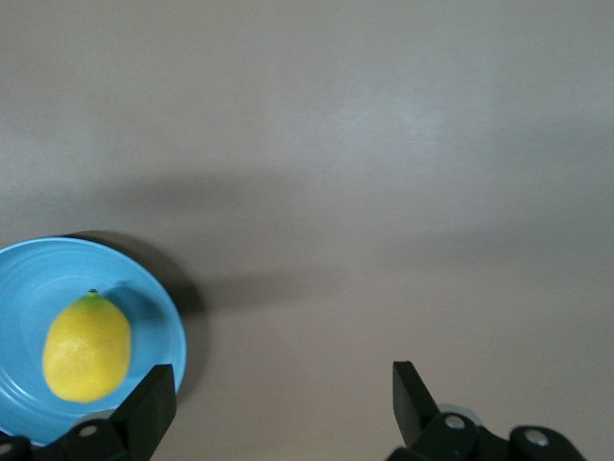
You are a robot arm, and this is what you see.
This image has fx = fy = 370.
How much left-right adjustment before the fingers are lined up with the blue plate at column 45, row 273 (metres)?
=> left: 0.219 metres
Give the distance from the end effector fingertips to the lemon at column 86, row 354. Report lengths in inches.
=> ~8.1 inches
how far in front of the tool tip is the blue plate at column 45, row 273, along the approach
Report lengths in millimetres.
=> ~162 millimetres
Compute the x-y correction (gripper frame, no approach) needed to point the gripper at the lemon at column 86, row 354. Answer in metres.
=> left: 0.161 metres; down: 0.049 metres
